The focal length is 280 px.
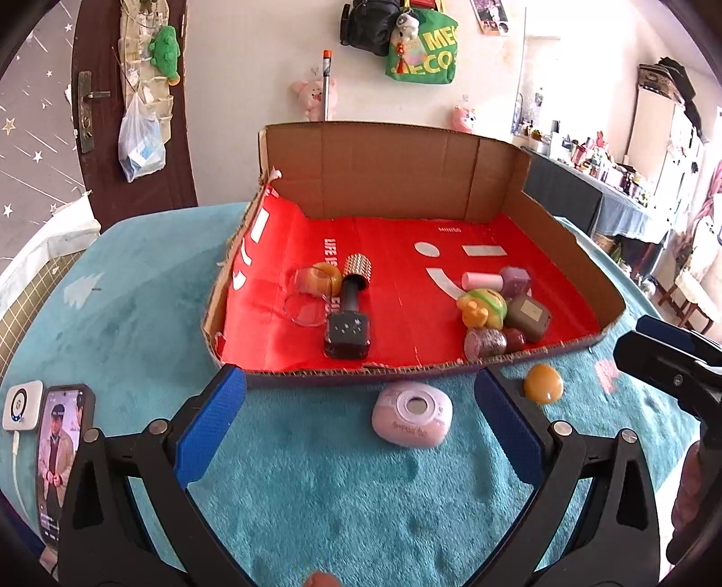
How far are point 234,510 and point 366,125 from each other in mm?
392

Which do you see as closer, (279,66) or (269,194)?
(269,194)

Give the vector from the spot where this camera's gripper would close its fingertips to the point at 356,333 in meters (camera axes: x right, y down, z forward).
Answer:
(-0.001, -0.001, 0.075)

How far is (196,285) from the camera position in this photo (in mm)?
268

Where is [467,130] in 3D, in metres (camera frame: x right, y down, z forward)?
(0.547, -0.793, 1.160)

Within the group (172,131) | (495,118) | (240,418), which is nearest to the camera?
(240,418)

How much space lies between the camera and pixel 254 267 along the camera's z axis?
24.3 cm

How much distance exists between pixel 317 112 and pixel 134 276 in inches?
43.08

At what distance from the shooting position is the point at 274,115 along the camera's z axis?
3.613ft

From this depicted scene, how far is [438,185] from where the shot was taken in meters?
0.363

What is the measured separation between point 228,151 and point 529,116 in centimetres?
170.6

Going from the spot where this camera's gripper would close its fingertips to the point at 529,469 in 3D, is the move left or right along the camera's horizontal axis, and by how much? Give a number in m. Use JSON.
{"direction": "right", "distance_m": 0.051}

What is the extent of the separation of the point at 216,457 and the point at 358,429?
3.90 inches

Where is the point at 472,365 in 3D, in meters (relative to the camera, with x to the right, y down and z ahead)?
(0.076, 0.051, 0.169)

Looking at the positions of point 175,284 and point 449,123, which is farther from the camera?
point 449,123

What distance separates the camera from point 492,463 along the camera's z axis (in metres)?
0.149

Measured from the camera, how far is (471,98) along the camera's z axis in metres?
1.128

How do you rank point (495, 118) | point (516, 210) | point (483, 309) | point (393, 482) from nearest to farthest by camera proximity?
point (393, 482) < point (483, 309) < point (516, 210) < point (495, 118)

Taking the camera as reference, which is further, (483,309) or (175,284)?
(175,284)

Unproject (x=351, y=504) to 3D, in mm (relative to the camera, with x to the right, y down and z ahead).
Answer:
(-4, 129, 130)

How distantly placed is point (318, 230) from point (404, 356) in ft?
0.698

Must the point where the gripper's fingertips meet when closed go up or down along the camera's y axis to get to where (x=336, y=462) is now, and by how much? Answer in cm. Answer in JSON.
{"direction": "down", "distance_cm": 7.5}

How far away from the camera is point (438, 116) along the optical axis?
3.905 feet

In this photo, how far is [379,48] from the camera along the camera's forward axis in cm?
87.2

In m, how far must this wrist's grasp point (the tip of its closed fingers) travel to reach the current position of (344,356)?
0.078

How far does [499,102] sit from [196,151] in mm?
1647

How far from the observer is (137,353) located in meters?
0.191
